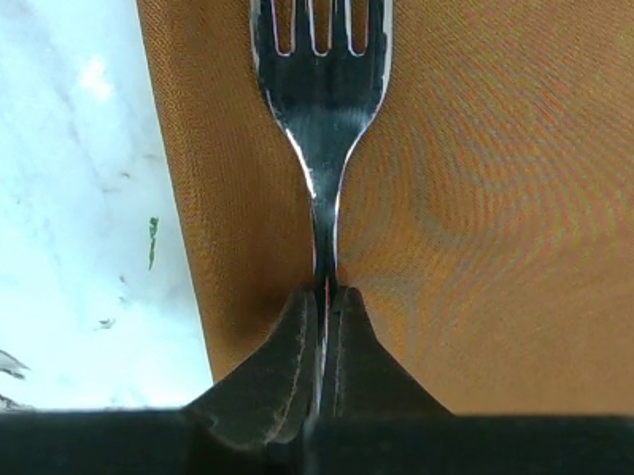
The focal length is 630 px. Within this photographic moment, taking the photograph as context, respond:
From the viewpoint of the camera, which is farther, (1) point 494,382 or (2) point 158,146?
(1) point 494,382

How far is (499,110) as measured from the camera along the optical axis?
0.13 metres

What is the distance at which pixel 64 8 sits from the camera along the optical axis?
0.11 meters

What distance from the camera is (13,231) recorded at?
13.5 centimetres

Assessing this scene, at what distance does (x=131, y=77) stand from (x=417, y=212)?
0.07m

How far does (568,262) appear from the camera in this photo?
0.16m

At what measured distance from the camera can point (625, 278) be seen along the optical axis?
0.17 meters

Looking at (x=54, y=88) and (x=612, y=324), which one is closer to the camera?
(x=54, y=88)

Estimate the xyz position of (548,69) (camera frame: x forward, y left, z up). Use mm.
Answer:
(130, -50, 36)

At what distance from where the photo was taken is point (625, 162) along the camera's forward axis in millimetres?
146

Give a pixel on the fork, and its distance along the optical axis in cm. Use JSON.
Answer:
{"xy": [317, 73], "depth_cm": 12.1}

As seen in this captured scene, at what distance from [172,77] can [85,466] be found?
9.6 cm

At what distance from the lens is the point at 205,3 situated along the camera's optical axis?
0.370ft

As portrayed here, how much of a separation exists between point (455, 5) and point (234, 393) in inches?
3.30

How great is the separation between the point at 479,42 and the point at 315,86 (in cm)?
3.5

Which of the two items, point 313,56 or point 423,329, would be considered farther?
point 423,329

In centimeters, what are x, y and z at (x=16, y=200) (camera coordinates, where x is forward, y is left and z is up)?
(13.1, 6.2, 0.8)

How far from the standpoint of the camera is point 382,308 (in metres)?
0.16
